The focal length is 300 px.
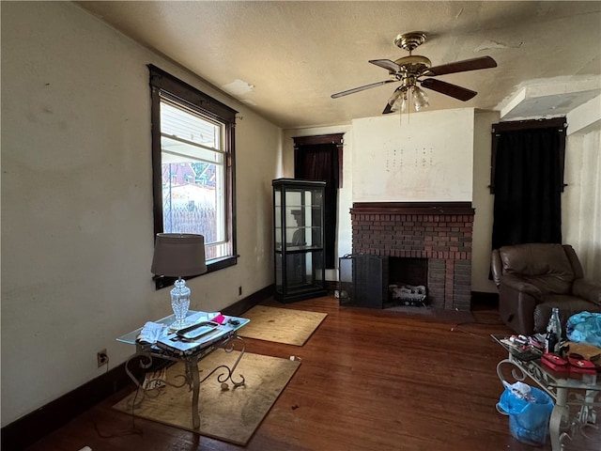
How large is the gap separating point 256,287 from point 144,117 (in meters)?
2.65

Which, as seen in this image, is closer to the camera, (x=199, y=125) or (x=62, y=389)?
(x=62, y=389)

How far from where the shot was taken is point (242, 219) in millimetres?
4023

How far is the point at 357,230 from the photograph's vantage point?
4520 millimetres

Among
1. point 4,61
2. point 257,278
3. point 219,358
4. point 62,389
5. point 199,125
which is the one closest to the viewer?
point 4,61

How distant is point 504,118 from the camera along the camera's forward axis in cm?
406

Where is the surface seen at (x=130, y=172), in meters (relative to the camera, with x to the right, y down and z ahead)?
(-1.34, -0.42, 2.38)

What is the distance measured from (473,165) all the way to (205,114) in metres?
3.61

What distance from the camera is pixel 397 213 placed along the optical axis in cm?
428

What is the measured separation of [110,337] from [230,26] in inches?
95.4

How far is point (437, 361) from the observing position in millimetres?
2689

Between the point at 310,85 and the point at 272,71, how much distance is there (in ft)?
1.59

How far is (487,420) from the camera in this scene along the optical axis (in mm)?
1921

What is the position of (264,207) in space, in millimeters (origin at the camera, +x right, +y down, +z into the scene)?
(-552, -280, 4613)

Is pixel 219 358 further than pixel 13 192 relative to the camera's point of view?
Yes

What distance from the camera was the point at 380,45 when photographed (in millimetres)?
2414

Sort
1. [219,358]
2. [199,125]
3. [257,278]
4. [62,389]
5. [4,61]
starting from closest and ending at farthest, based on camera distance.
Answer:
[4,61] → [62,389] → [219,358] → [199,125] → [257,278]

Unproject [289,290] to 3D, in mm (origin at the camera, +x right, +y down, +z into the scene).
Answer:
(-161, 973, 4504)

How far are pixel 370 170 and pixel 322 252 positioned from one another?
144 cm

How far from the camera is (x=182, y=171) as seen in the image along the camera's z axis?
3051 millimetres

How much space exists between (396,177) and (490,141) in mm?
1362

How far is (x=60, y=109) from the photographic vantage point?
1.89m
